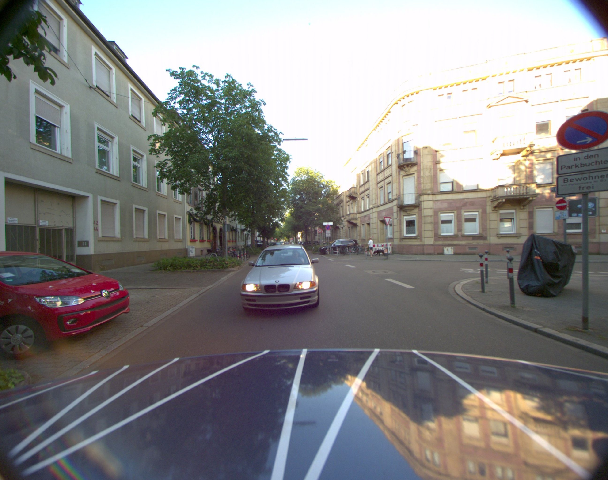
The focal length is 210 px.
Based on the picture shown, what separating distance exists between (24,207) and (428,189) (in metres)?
23.2

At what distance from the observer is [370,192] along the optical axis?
25.2 meters

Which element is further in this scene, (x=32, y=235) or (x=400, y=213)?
(x=400, y=213)

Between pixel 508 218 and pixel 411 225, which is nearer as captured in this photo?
pixel 508 218

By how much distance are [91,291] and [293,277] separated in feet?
12.2

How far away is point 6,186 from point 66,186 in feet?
5.38

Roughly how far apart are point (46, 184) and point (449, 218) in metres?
23.8

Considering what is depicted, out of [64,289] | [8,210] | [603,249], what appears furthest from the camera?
[603,249]

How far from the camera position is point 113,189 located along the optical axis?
1181cm

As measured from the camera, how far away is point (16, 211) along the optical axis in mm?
7999

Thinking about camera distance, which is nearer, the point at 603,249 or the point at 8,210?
the point at 8,210

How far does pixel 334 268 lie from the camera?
1215cm

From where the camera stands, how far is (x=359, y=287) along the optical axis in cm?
735

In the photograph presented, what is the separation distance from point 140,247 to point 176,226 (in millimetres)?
5341

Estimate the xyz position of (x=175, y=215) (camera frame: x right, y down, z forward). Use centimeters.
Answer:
(-1122, -235, 1853)

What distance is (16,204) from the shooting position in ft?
26.3

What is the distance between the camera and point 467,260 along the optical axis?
15.4 metres

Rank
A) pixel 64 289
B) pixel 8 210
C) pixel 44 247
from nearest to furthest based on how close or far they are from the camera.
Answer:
pixel 64 289
pixel 8 210
pixel 44 247

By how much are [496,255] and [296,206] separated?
2730 centimetres

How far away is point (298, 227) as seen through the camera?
54434 mm

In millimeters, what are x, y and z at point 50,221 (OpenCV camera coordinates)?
(-10894, -884, 9139)

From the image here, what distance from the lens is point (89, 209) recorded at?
33.7ft

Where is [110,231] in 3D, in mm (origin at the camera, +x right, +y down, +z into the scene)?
(-10669, -599, 11690)
